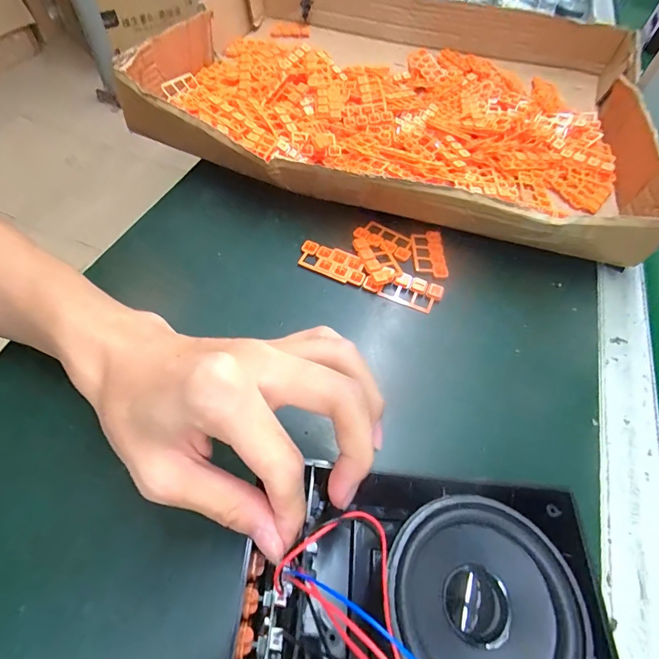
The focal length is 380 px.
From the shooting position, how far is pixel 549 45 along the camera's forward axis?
528mm

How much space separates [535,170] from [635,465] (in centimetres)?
29.7

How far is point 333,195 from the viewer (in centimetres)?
34.2

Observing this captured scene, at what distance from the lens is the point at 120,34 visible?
1.713 meters

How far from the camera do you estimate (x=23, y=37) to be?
1597 mm

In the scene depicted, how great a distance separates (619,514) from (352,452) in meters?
0.202

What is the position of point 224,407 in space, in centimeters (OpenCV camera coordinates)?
(-3.7, 2.8, 13.5)

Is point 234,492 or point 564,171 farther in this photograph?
point 564,171

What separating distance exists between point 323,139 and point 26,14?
2.039m

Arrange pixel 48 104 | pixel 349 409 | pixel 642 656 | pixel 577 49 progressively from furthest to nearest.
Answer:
pixel 48 104
pixel 577 49
pixel 642 656
pixel 349 409

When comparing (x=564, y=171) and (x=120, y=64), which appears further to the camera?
(x=564, y=171)

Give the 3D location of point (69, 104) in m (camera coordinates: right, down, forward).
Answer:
(-1.189, -1.029, 1.731)

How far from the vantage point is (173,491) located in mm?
149

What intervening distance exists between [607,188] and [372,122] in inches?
10.02

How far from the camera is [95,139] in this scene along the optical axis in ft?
5.906

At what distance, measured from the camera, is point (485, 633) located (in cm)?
14.9

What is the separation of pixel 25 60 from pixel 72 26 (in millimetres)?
257

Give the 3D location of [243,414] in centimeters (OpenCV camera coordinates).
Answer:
(-3.1, 3.1, 13.7)

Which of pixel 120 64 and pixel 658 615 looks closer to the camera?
pixel 658 615

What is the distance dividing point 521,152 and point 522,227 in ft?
0.488

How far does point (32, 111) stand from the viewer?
174.7 centimetres

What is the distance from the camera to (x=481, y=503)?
0.537ft

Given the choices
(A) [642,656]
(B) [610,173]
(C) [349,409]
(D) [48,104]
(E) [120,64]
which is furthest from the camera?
(D) [48,104]
